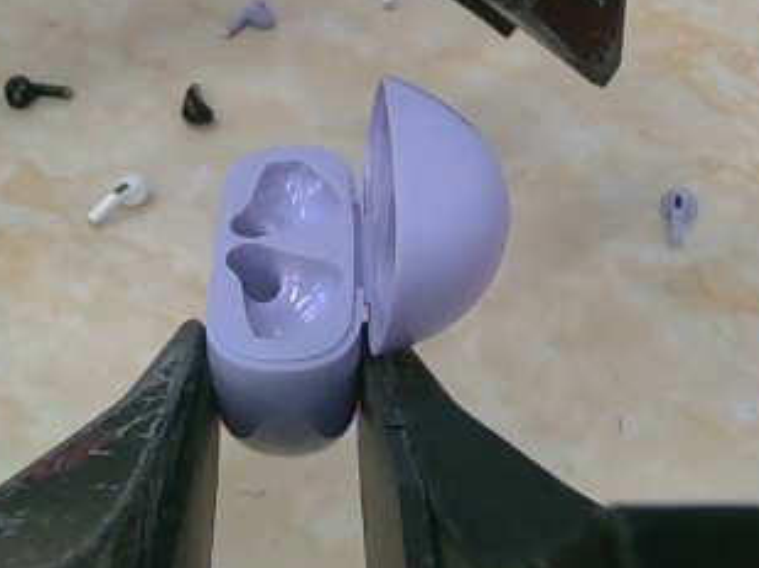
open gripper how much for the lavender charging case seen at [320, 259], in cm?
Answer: 4.7 cm
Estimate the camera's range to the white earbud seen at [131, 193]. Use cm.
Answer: 43.7 cm
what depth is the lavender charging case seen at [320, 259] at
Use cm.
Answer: 13.2 cm
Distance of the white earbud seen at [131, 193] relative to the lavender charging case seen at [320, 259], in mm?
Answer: 317 mm
